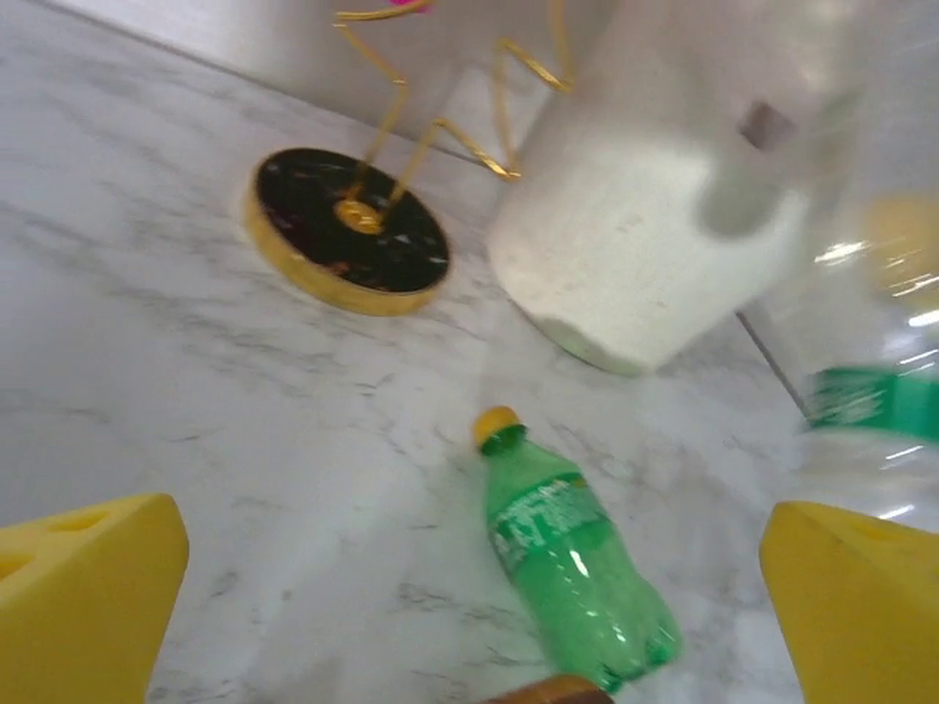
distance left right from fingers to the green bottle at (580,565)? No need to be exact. 2 inches right.
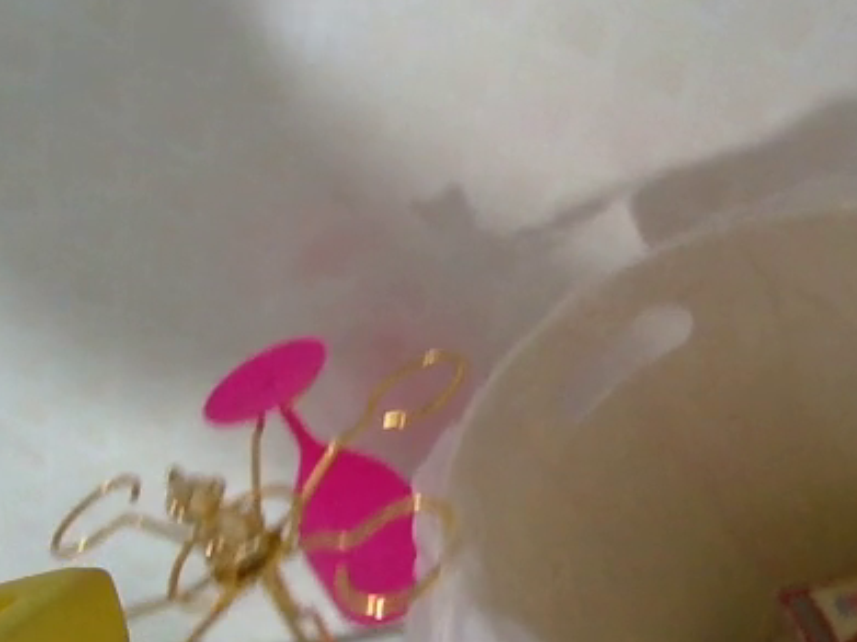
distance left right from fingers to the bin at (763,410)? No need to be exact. 5 inches right.
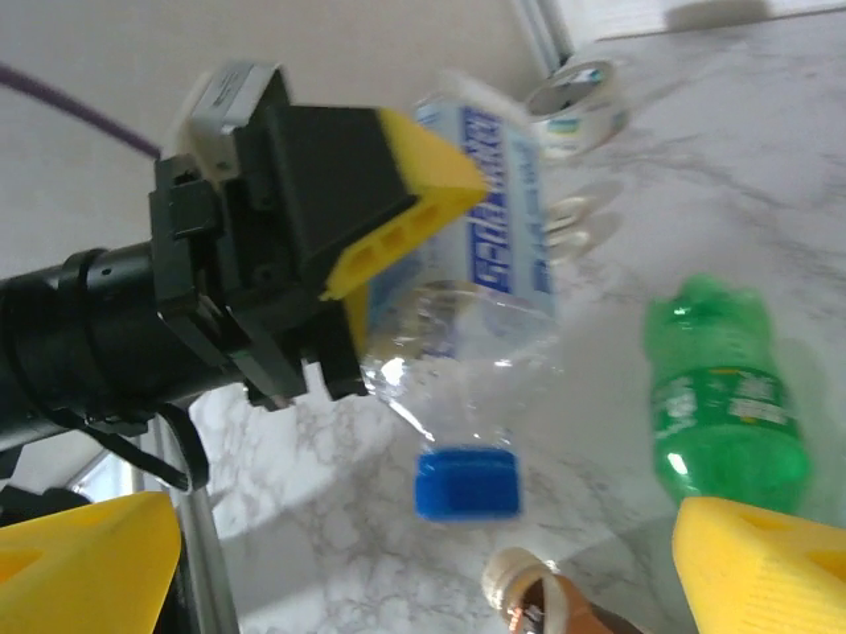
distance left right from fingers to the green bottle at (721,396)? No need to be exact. 5 inches right.
